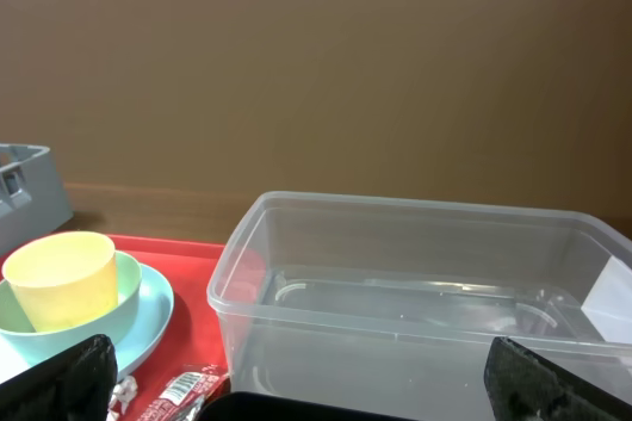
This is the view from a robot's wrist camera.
If this photo were printed and then turned round through a full circle, which side would the pale green bowl at <37, 345> be on, right or left?
Options: left | right
left
Suppose the image is mirrored across its horizontal midline. Is the yellow cup then right or left of centre?
Options: left | right
left
To move the yellow cup farther from the frame's centre, would a left or right pan of the camera help?
Options: right | left
right
